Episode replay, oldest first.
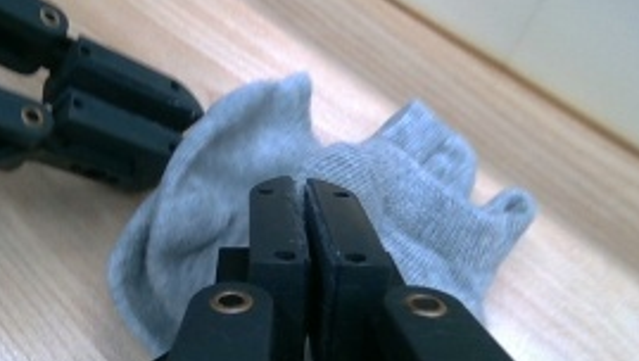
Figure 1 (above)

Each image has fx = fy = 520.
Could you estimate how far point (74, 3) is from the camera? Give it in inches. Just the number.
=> 7.5
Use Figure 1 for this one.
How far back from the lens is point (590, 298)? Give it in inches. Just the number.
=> 6.0
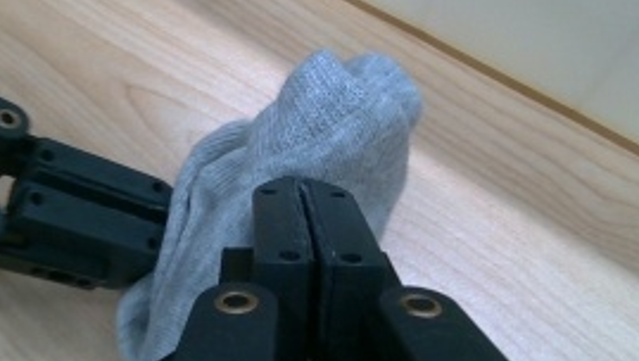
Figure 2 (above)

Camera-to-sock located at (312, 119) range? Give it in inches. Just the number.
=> 3.6
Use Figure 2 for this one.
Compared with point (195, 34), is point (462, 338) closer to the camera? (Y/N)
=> Y.
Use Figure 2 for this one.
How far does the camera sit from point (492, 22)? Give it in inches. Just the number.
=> 6.7
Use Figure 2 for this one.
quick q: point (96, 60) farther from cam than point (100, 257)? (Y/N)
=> Y.
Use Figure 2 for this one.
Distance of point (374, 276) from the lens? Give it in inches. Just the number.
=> 2.8
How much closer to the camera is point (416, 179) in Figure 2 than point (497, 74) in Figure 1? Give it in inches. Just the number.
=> 1.4
